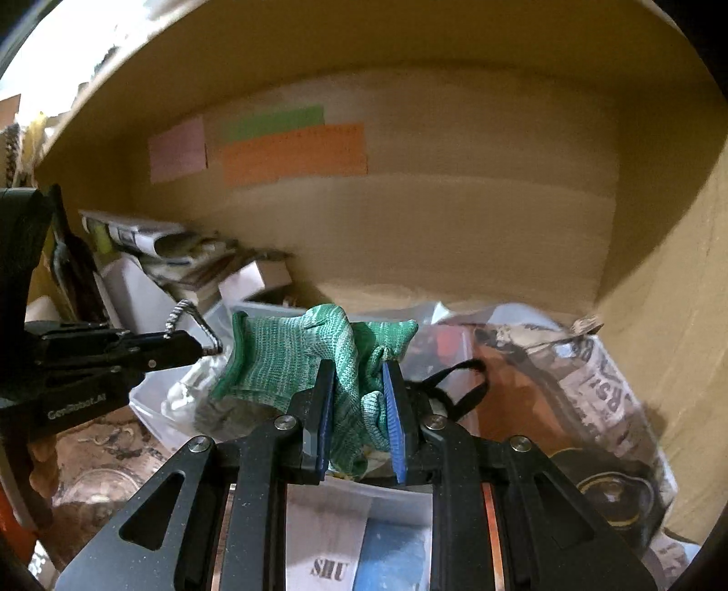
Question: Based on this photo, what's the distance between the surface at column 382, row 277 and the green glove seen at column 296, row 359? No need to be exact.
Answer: roughly 0.24 m

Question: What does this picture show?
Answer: A black two-jawed gripper holds a green knit glove over a clear plastic bin, with papers and a brown board behind it.

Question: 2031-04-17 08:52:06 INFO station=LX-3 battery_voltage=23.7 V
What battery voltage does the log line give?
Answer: The log line gives a battery voltage of 23.7 V.

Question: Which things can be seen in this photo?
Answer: A green knit glove, a black gripper, a clear plastic bin, coloured paper notes, a pile of papers and a brown board backdrop are in view.

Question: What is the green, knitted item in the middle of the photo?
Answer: Glove

